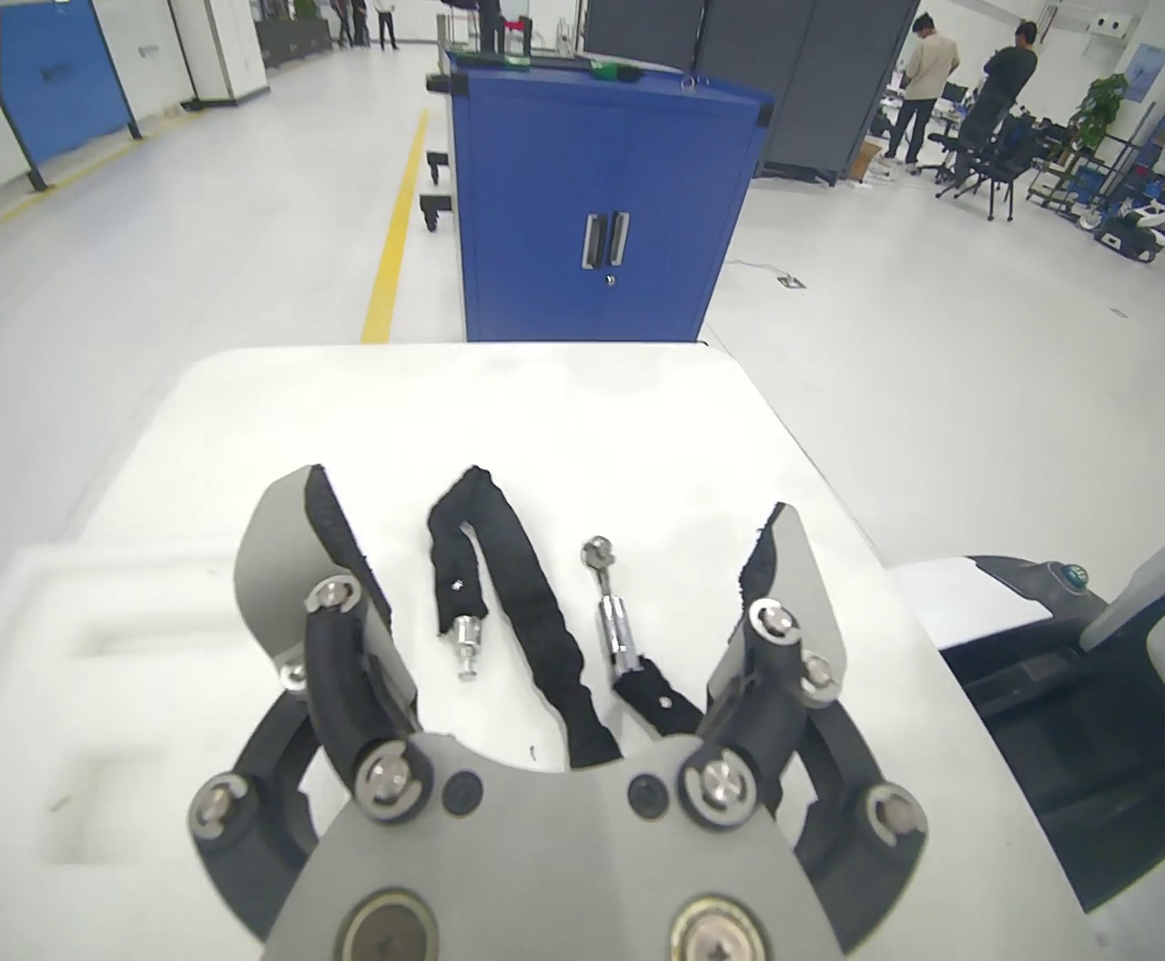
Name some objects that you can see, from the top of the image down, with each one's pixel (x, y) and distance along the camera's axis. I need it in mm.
1. dark gray partition: [826, 65]; 3097 mm
2. black office chair: [955, 94]; 4378 mm
3. blue door: [533, 166]; 820 mm
4. blue door: [683, 182]; 890 mm
5. blue metal cabinet: [589, 207]; 896 mm

